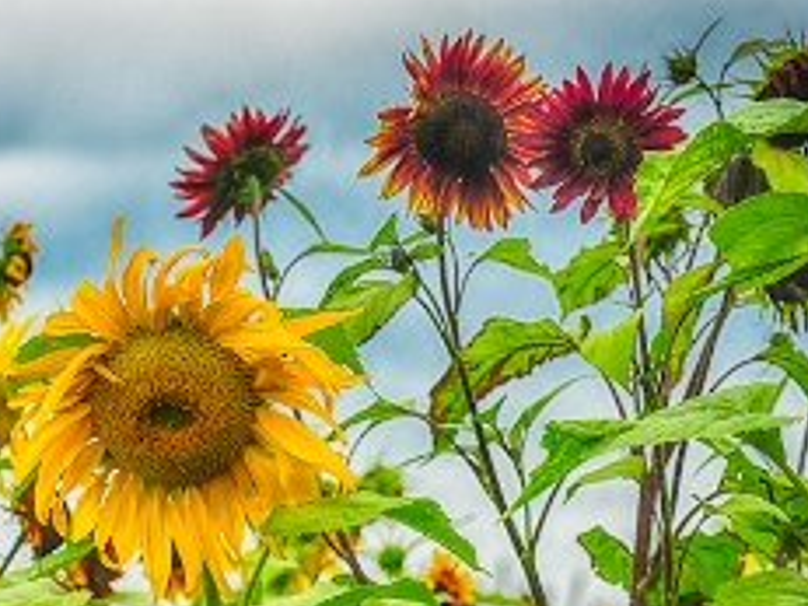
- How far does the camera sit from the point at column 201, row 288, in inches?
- 67.8 inches.
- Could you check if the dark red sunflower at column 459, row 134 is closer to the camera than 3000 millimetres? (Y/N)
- Y.
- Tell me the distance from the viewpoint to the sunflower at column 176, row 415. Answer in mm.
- 1749 millimetres.
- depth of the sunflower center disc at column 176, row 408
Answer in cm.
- 174.4 centimetres.
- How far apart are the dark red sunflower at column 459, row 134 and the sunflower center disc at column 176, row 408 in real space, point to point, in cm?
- 45.6 centimetres.
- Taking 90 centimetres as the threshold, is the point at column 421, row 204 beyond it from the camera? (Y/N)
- Y.
